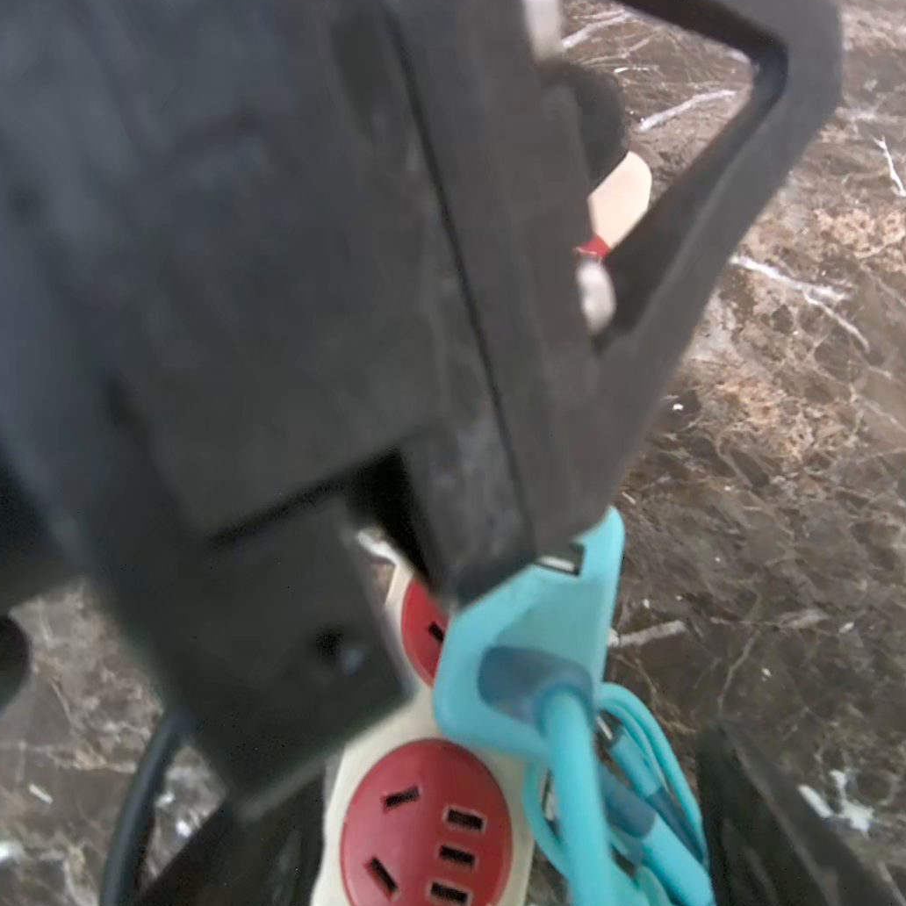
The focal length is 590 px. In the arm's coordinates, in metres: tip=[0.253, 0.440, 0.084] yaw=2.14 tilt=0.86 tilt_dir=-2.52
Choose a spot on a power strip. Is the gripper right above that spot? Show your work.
Power strip: at (430, 830)
Where the gripper would land: (528, 721)
Offset right in the picture ≈ -0.019 m
Offset up in the picture ≈ -0.019 m
Picture right, in the arm's axes = (cos(yaw), sin(yaw)) = (cos(2.14), sin(2.14)) = (-0.539, 0.842)
Picture up, in the arm's axes = (-sin(yaw), cos(yaw)) = (-0.842, -0.539)
Move = offset right × picture right + offset up × picture up = -0.019 × (-0.539, 0.842) + (-0.019) × (-0.842, -0.539) = (0.026, -0.006) m
Target = tip + move = (0.253, 0.440) + (0.026, -0.006) = (0.279, 0.434) m
Distance to move = √(0.026² + (-0.006)²) = 0.027 m
Lined up (within 0.02 m)? 0.027 ≥ 0.02, so no
